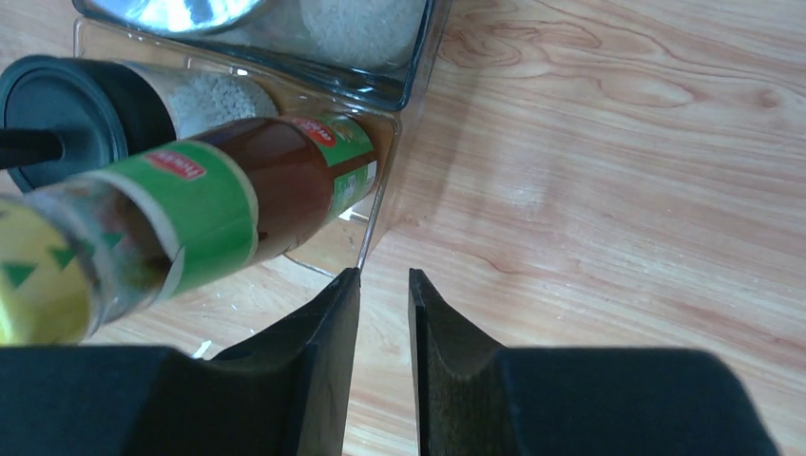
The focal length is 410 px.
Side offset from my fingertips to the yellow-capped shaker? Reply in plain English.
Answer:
Looks like 0.050 meters left.
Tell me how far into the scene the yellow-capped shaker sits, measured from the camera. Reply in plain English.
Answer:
The camera is 0.065 meters from the yellow-capped shaker.
